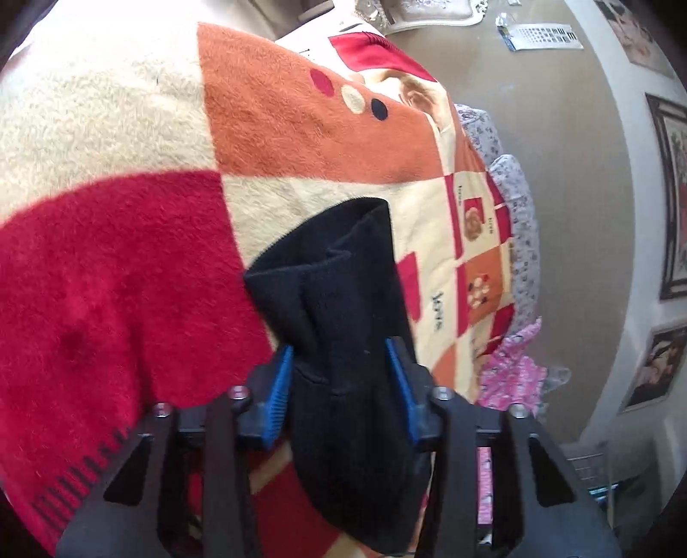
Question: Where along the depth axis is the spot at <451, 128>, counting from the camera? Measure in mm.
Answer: 525 millimetres

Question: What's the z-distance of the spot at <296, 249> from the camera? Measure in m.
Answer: 0.129 metres

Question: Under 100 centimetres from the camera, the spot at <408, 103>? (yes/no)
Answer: Yes

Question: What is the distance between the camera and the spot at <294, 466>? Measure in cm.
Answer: 11.1 centimetres

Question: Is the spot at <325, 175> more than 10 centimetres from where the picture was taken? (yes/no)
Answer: Yes

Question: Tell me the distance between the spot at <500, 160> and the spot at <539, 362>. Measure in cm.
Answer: 132.7 centimetres

